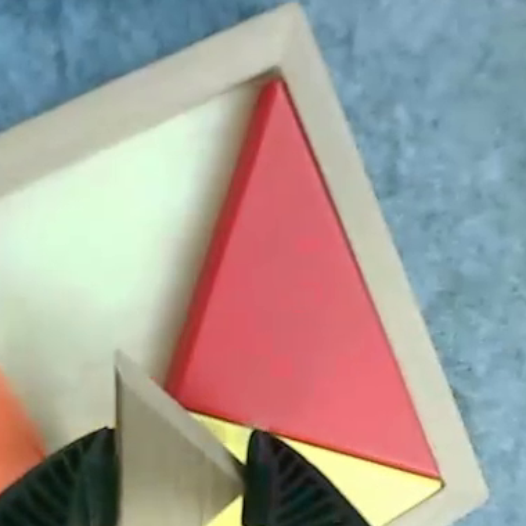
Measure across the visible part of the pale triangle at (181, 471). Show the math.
Real size ~ 2.1 cm
Endpoints: (121, 472), (240, 471)
Size in pixels = sqrt((240 - 121)**2 + (472 - 471)**2) = 119 px
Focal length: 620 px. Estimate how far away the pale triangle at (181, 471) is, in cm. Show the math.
Distance from the camera = focal length * real size / size in pixels = 620 * 2.1 / 119 = 10.9 cm
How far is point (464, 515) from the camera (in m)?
0.149
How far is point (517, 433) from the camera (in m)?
0.161
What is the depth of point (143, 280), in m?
0.130
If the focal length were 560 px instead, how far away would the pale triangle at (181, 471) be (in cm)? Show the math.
Distance from the camera = focal length * real size / size in pixels = 560 * 2.1 / 119 = 9.9 cm
